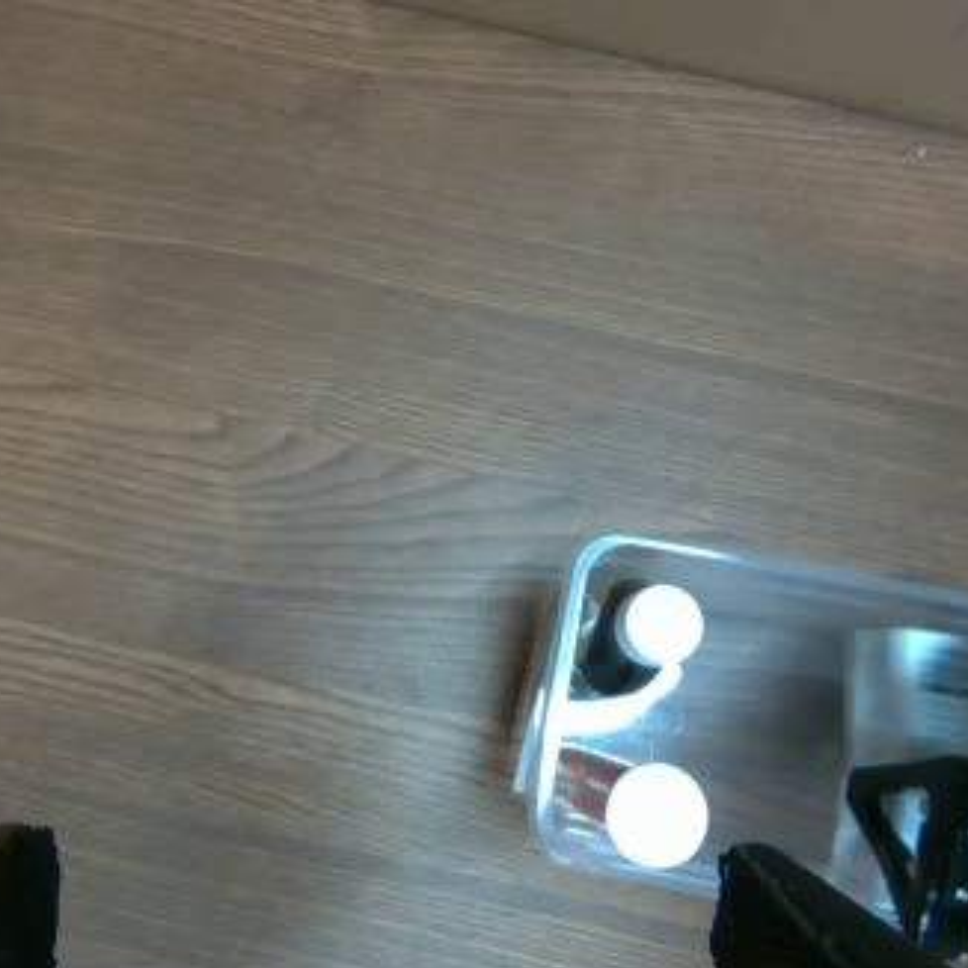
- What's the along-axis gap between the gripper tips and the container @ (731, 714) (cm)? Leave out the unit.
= 32.0
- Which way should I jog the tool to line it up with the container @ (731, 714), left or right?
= right
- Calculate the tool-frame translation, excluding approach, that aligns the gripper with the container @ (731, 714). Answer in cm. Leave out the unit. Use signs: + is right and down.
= [17.2, 21.7]
